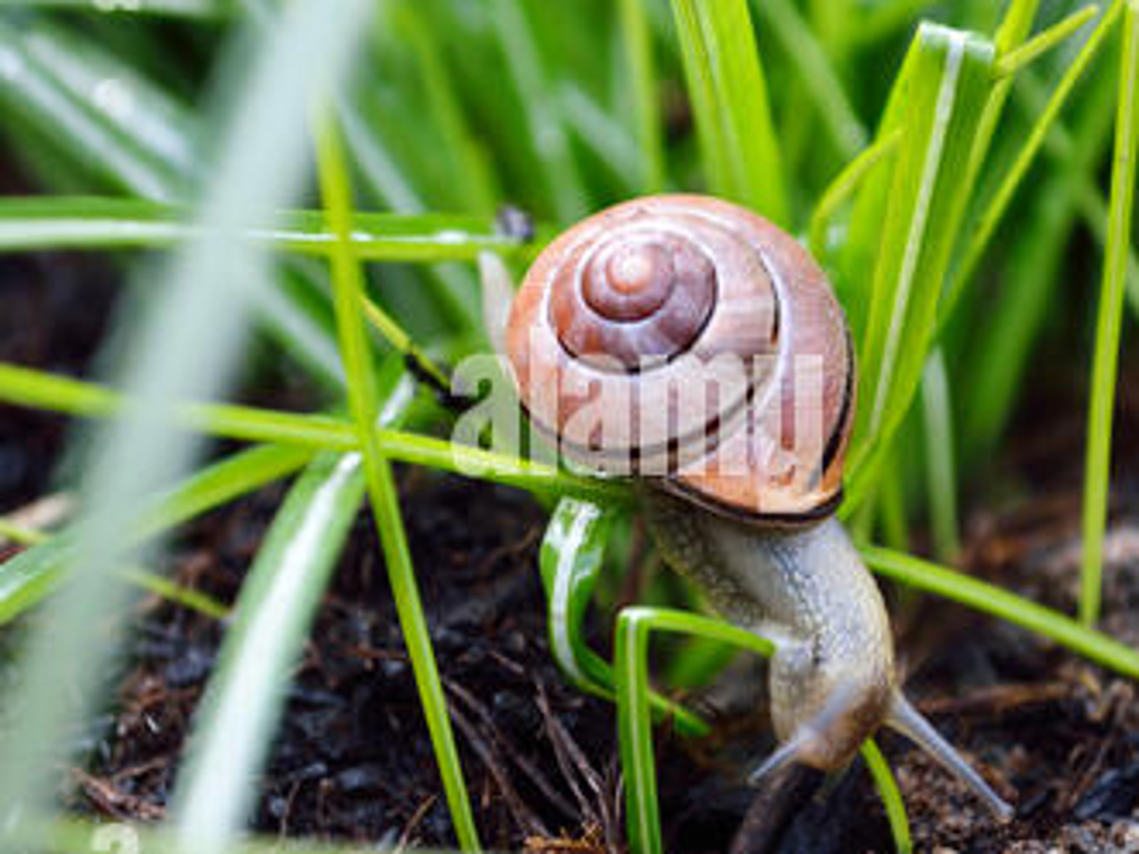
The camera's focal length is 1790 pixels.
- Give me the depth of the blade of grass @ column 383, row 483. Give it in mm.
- I'd estimate 101 mm.
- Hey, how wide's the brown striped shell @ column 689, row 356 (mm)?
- 23 mm, roughly.
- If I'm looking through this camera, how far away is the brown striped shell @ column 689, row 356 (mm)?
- The brown striped shell @ column 689, row 356 sits about 113 mm away.
